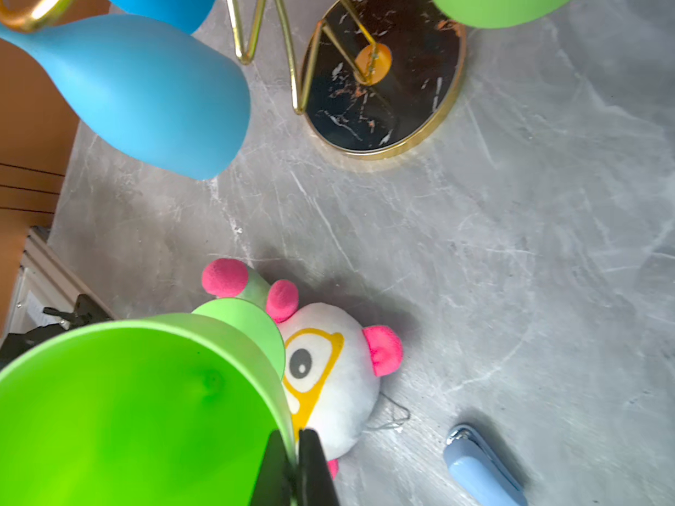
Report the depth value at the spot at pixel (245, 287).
349mm
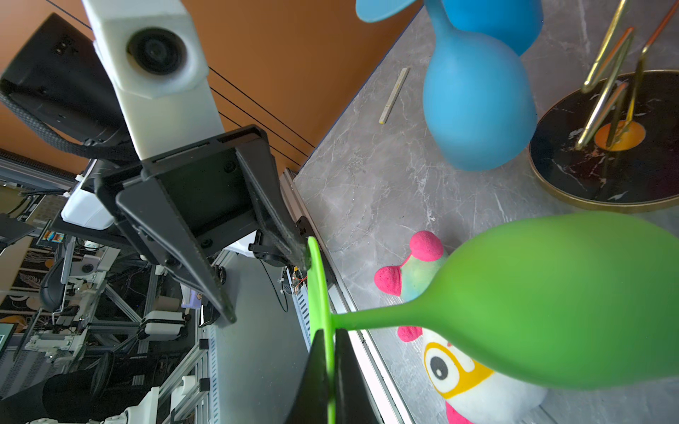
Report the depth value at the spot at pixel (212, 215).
163mm
